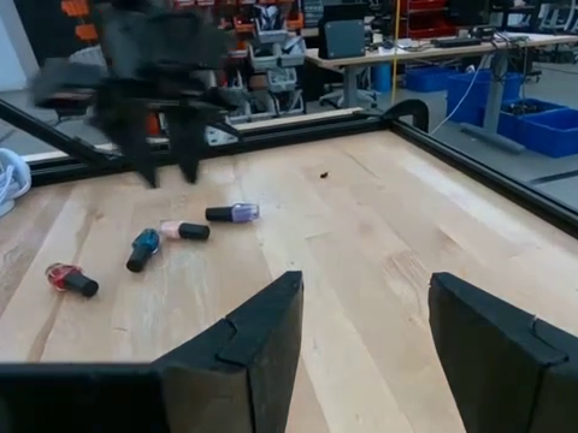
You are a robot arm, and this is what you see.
Q: Find: distance between gripper tips and the purple bottle at (242, 212). Roughly is fine. Spell it out.
A: thirty-six centimetres
